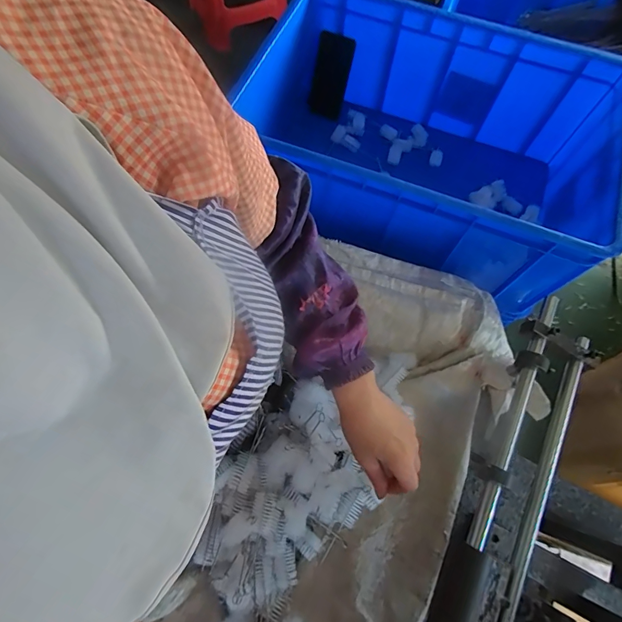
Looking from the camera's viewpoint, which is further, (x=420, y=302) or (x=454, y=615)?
(x=420, y=302)

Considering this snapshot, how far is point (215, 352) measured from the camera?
0.701ft

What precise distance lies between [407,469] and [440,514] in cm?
14.1

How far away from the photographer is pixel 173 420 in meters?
0.197

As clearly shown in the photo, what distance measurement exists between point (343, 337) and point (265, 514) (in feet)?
0.749

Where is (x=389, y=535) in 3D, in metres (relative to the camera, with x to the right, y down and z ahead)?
(0.096, 0.273, 0.493)

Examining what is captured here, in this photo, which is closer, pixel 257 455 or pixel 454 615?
pixel 454 615

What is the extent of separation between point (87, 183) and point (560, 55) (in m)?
0.874

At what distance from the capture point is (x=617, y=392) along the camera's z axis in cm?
97.0

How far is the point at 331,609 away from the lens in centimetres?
46.6

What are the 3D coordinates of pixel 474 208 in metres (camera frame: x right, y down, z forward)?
(0.226, -0.143, 0.543)

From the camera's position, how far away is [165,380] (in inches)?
7.46

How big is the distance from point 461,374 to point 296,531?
30.5cm

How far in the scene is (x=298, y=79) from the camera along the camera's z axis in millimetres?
907

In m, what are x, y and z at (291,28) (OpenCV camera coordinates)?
(-0.041, -0.596, 0.818)

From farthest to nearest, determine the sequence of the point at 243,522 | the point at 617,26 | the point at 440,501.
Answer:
the point at 617,26, the point at 440,501, the point at 243,522

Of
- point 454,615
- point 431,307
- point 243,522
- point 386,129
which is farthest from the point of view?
point 386,129

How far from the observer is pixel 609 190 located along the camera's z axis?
24.00 inches

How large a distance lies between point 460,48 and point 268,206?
0.649 metres

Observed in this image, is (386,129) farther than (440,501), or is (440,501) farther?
(386,129)

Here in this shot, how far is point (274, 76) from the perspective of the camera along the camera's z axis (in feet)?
2.969

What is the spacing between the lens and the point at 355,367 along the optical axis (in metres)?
0.402

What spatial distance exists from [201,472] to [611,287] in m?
1.560
